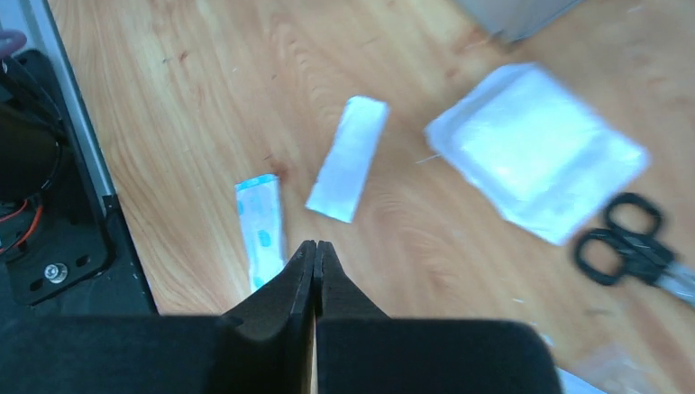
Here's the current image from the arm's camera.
depth to the point at [17, 165] ... 24.0 cm
the point at [449, 161] ↔ the point at [651, 33] distance ... 17.2 cm
camera-to-point at [449, 161] distance ... 26.5 cm
Distance (the point at [297, 114], the point at [17, 165]) ... 18.6 cm
range to the point at [441, 153] ... 26.6 cm
dist the point at [441, 153] to the point at [356, 228] ... 7.7 cm
